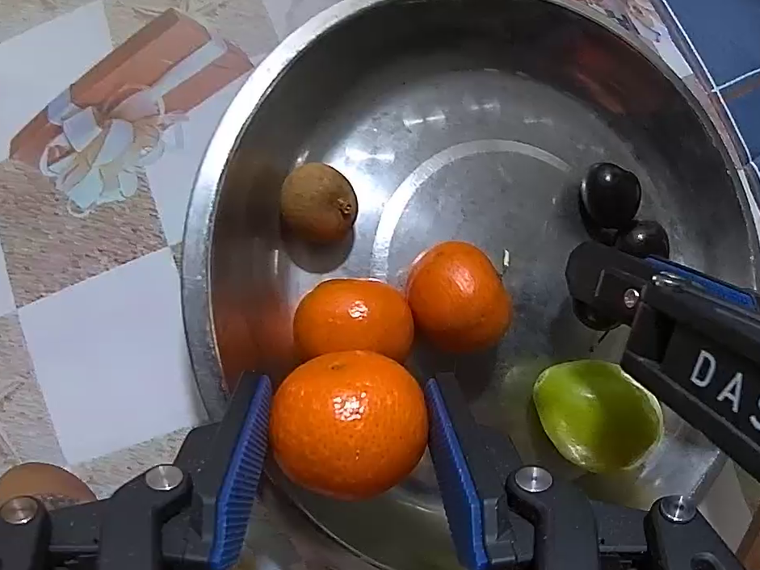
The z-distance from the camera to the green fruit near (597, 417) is 14.2 cm.
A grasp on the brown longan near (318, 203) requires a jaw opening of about 2.5 cm.
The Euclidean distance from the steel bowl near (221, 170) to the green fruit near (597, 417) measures 14.3 cm.
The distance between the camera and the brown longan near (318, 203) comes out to 15.2 cm.
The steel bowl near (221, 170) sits 14.1 cm from the camera.
